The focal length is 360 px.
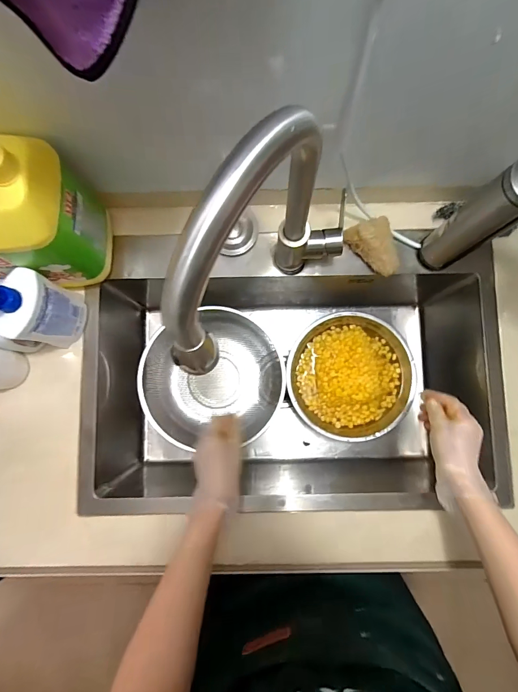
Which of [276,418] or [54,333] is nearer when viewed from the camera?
[54,333]

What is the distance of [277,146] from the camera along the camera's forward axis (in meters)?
0.227

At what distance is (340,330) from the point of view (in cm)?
73.4

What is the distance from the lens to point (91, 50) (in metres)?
0.219

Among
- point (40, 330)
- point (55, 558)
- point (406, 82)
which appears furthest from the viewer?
point (55, 558)

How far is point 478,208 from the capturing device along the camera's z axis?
458mm

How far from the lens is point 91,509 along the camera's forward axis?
56.0 cm

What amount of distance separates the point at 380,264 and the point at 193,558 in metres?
0.485

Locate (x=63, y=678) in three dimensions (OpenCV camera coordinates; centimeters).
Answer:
(-74.9, 126.8, 138.3)

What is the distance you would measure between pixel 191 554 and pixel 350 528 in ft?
0.972

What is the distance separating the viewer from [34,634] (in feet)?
4.589

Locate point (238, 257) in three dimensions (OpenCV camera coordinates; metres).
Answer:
(-0.035, -0.149, 0.612)

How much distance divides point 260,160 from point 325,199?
41.3 cm

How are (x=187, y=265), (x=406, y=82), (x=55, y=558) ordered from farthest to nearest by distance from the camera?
(x=55, y=558), (x=406, y=82), (x=187, y=265)

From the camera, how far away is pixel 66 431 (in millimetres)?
664

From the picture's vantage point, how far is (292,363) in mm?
716

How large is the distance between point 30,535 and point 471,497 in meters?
0.700

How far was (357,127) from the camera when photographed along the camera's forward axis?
0.599m

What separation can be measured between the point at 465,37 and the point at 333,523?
2.412ft

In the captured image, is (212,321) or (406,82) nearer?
(406,82)

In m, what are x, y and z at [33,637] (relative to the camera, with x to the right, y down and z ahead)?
(-0.870, 1.123, 1.393)

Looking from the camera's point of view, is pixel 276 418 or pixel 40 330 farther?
pixel 276 418

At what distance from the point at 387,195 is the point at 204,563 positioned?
61.4 cm
